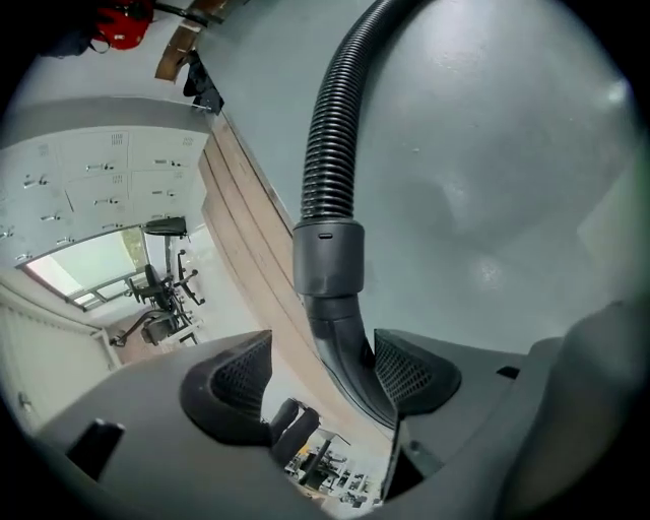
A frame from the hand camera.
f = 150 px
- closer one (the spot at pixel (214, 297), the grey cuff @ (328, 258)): grey cuff @ (328, 258)
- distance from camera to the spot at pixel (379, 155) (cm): 13
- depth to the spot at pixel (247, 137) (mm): 212
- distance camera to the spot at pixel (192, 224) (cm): 111
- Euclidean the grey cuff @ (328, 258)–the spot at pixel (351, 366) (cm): 6
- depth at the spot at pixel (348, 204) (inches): 3
